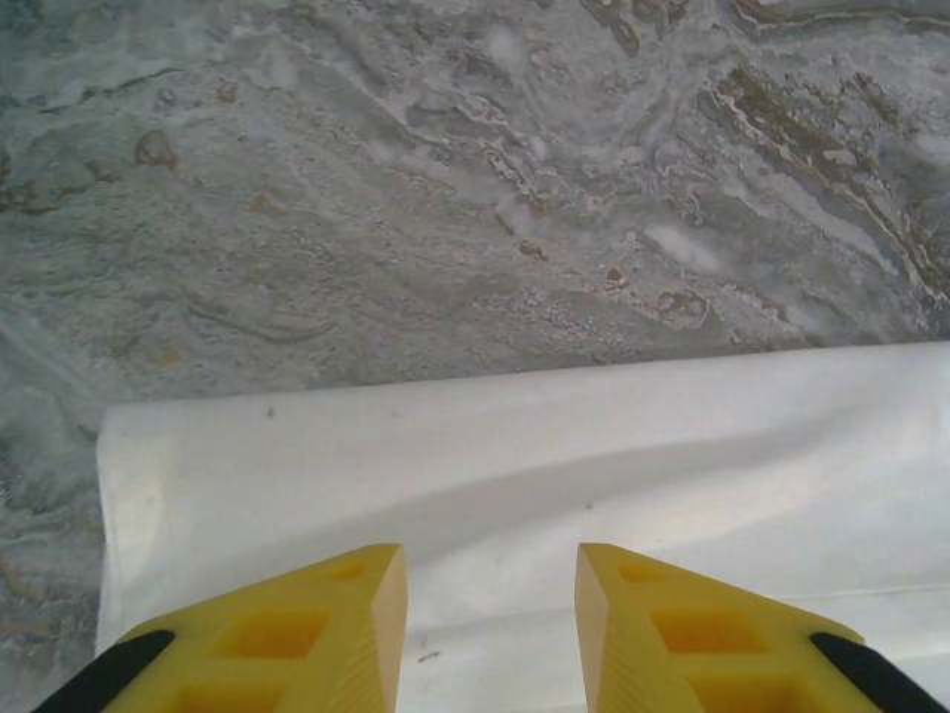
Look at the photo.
**For the white cloth seen at <787, 476>, what's the left/right correction for the gripper?**
Right: 113 mm.

**How far does the camera sit from the white cloth seen at <787, 476>?**
218 mm.

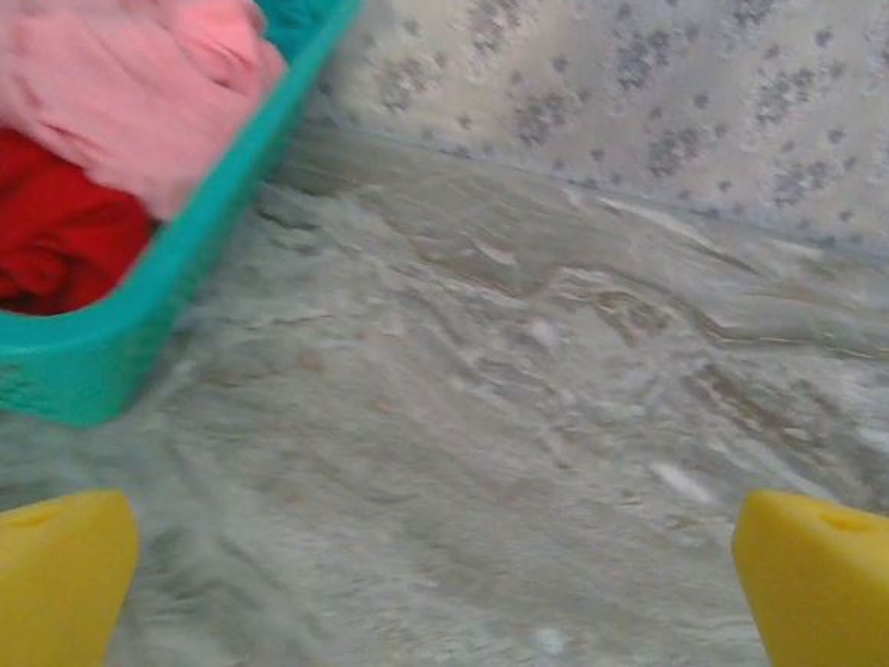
**For the basket seen at <60, 387>, what's the left/right correction for the gripper?**
Left: 133 mm.

**How far does the camera sit from the basket seen at <60, 387>?**
213 mm.

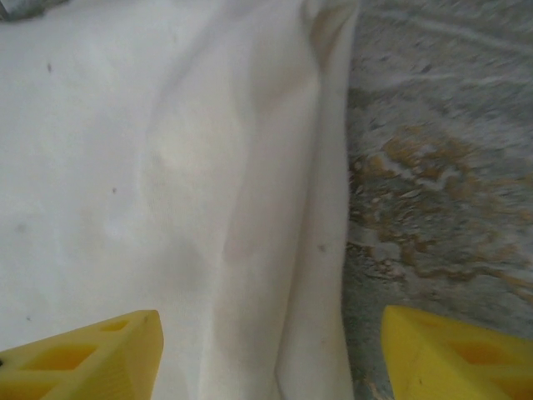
**For the cloth seen at <175, 182>, what's the left/right correction for the gripper?**
Left: 39 mm.

**How far does the camera sit from the cloth seen at <175, 182>?**
133 mm.

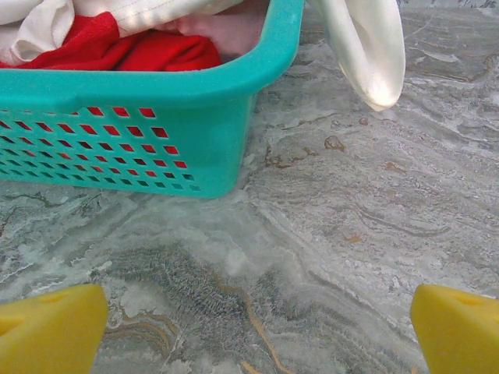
**For the white cloth seen at <362, 29>, what's the left/right correction for the gripper?**
Right: 58 mm.

**How far does the camera sit from the basket seen at <153, 132>?**
127 mm.

